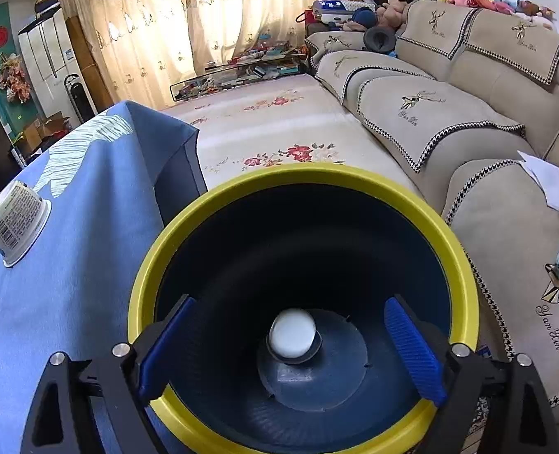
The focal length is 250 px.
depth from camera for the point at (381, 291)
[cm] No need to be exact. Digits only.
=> 23
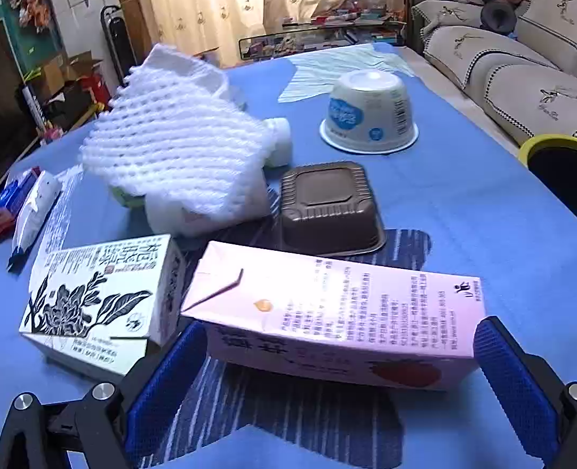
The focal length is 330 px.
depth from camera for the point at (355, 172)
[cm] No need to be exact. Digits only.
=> 22
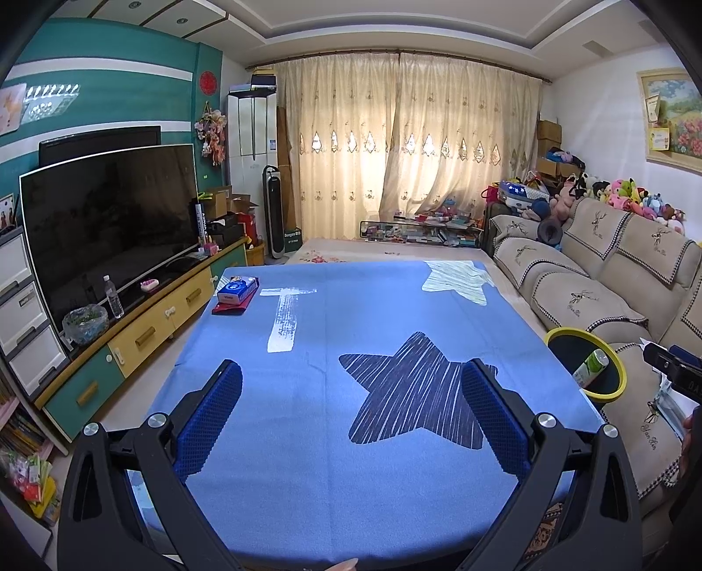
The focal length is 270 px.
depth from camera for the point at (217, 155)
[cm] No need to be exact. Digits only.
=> 213
